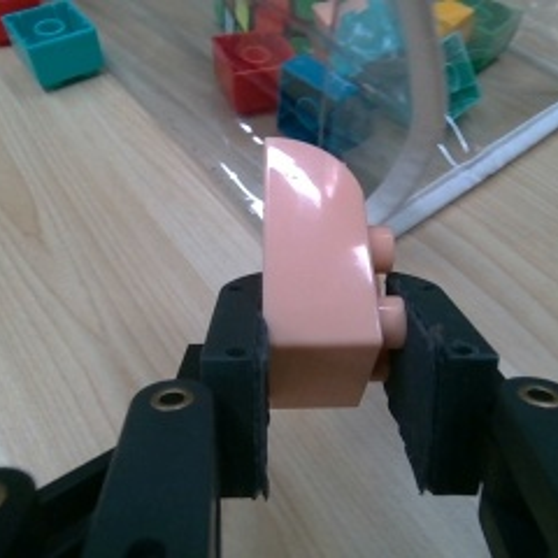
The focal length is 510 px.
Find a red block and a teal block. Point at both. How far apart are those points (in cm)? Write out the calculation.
Red block: pixel (249, 52), depth ≈ 22.3 cm
Teal block: pixel (52, 31), depth ≈ 23.0 cm
Gap across the image ≈ 9.2 cm
Depth gap = 23.0 - 22.3 = 0.7 cm
Total distance = sqrt(gap across the image^2 + depth gap^2) = sqrt(9.2^2 + 0.7^2) = 9.2 cm
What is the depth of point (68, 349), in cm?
15.9
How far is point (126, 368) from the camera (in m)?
0.16
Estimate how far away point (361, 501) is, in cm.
13.8
